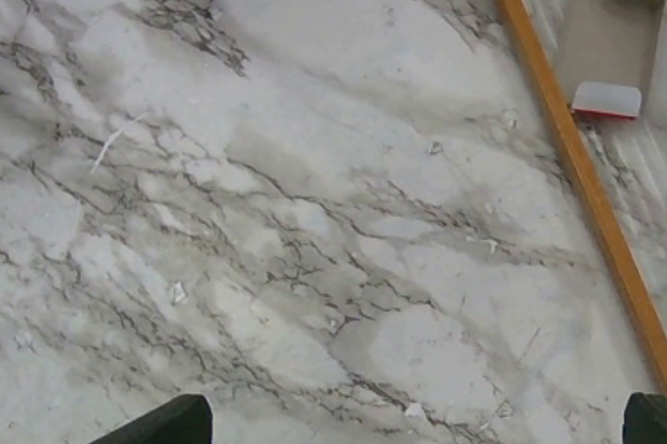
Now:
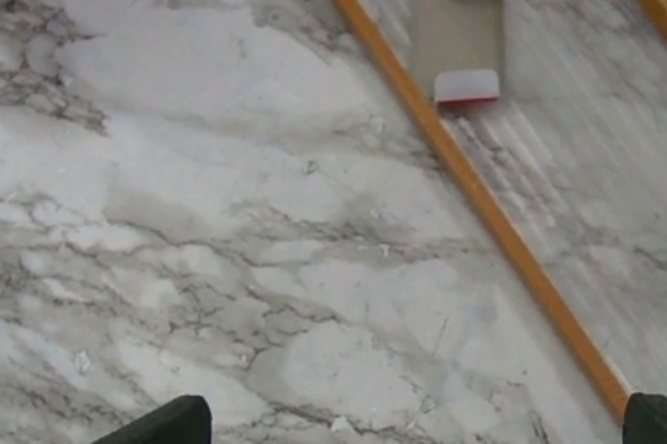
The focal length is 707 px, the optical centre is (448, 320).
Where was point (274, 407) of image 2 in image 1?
[353, 378]
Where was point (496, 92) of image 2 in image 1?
[635, 111]
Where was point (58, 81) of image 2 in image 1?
[207, 13]
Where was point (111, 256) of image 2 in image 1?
[224, 195]
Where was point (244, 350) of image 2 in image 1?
[335, 315]
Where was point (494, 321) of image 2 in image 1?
[586, 340]
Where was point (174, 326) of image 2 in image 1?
[271, 277]
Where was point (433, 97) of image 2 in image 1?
[571, 104]
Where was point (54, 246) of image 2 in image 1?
[172, 173]
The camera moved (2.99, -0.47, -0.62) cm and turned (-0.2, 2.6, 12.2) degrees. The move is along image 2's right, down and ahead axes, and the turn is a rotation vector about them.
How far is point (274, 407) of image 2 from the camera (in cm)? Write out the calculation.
Match in image 1: (353, 378)
Lens distortion: small
With the camera's turn undone = (353, 378) rotated by (0.2, -2.6, -12.2) degrees = (335, 398)
Shift in x = 335 - 274 = 61 px
Pixels from centre = 335 - 448 = -113 px
Depth = (focal length * move right - pixels from centre * move ahead) / shift = (707 * 2.99 - (-113) * (-0.62)) / 61 = (2113.93 - 70.06) / 61 = 2043.87 / 61 = 33.5 cm
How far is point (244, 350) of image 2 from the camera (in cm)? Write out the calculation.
Match in image 1: (335, 315)
Lens distortion: small
With the camera's turn undone = (335, 315) rotated by (0.2, -2.6, -12.2) degrees = (303, 340)
Shift in x = 303 - 244 = 59 px
Pixels from centre = 303 - 448 = -145 px
Depth = (focal length * move right - pixels from centre * move ahead) / shift = (707 * 2.99 - (-145) * (-0.62)) / 59 = (2113.93 - 89.9) / 59 = 2024.03 / 59 = 34.3 cm
